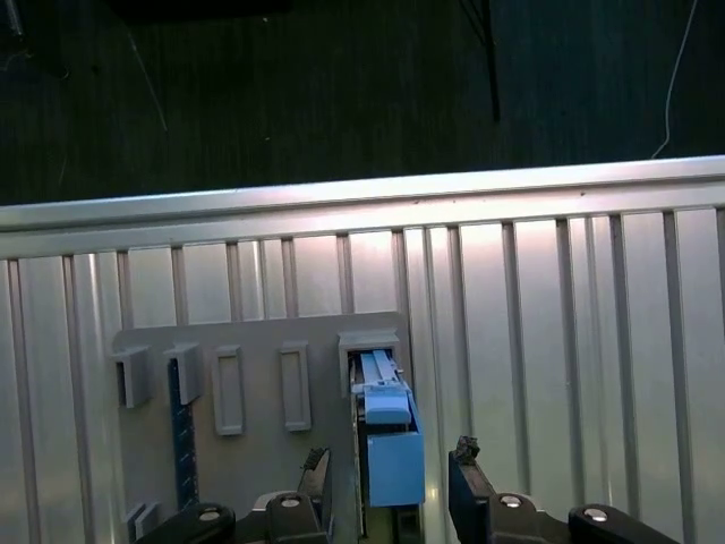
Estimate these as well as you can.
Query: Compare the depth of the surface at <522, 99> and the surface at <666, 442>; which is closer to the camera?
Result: surface at <666, 442>
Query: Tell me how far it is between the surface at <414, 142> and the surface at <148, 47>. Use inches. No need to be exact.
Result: 28
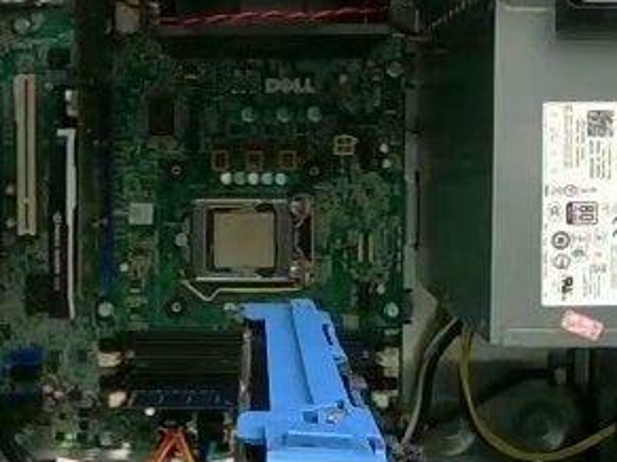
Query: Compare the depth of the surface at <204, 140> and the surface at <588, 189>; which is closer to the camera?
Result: surface at <588, 189>
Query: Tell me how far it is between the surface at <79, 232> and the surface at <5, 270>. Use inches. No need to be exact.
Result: 4
